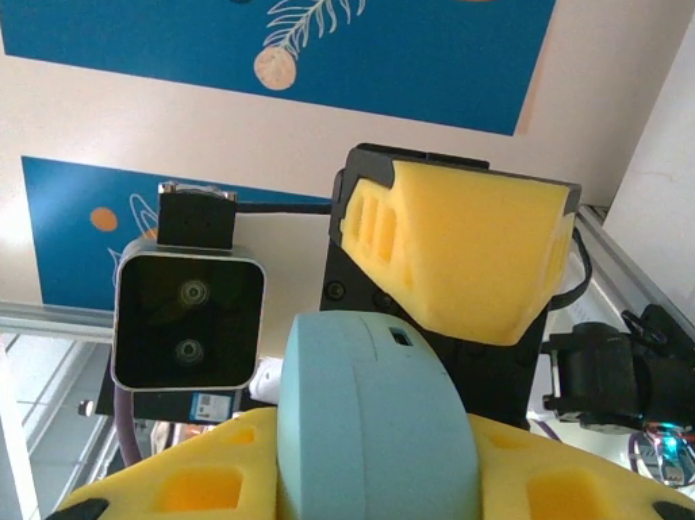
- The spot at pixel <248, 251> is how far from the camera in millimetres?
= 174
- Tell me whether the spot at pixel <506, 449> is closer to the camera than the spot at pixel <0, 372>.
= Yes.
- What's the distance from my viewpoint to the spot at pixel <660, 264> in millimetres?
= 547
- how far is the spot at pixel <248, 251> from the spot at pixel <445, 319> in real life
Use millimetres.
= 89
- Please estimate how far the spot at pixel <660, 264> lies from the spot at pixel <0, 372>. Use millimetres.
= 3874
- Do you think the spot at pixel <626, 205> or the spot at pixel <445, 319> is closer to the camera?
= spot at pixel <445, 319>
